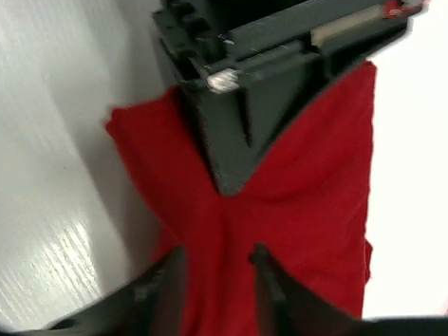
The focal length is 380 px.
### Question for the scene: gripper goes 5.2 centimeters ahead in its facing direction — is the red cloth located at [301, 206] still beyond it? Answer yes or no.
Yes.

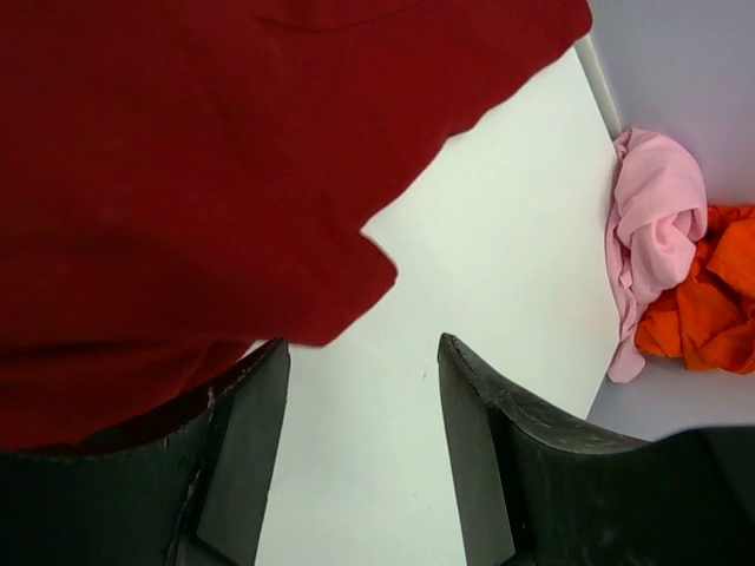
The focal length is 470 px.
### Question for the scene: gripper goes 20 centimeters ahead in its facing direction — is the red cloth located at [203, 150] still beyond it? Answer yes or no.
No.

